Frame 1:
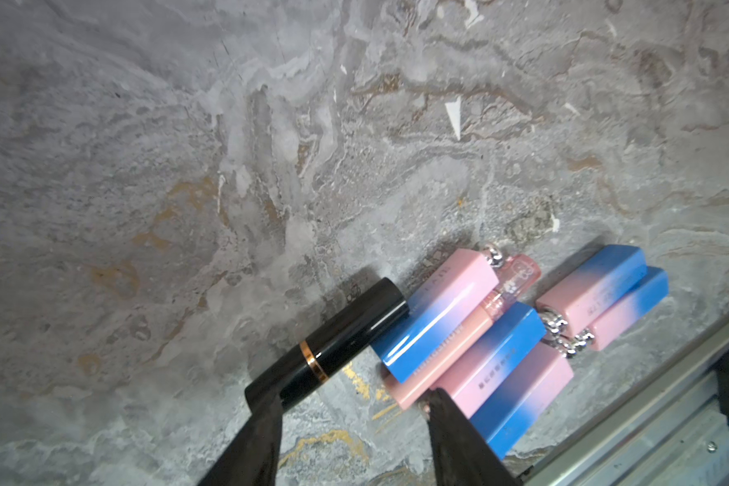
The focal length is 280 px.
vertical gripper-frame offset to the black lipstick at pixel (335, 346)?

up: 0.1 centimeters

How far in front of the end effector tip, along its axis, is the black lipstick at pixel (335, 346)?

2.2 centimeters

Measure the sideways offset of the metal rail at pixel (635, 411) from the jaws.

right: 22.1 centimeters

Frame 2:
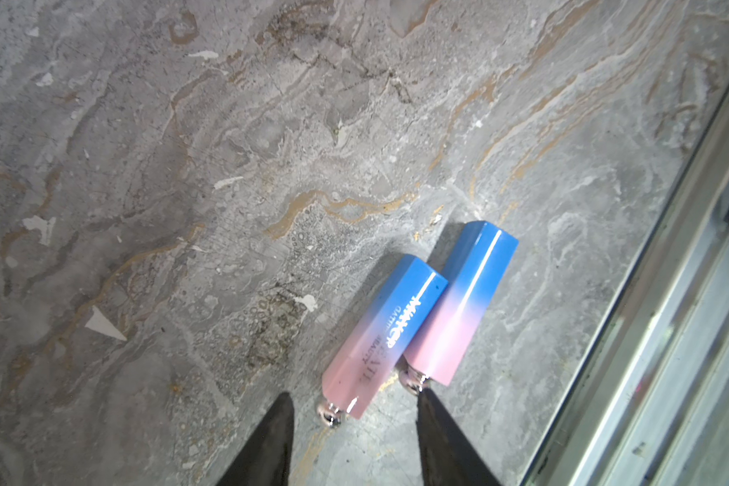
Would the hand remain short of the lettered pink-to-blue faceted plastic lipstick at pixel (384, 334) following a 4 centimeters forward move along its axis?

no

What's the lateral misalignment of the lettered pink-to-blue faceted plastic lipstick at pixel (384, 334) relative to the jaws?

right: 1.2 centimeters

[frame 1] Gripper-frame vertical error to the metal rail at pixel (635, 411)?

down: 12.1 centimeters

